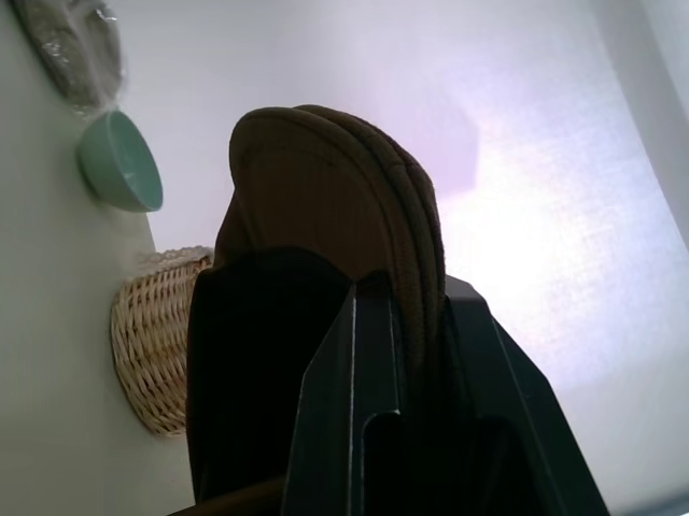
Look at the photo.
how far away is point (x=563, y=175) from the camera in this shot 73.2 centimeters
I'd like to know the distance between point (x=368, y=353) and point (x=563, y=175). 78.7 centimeters
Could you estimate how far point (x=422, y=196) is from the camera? 7.6 centimeters
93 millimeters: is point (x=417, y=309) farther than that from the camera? No
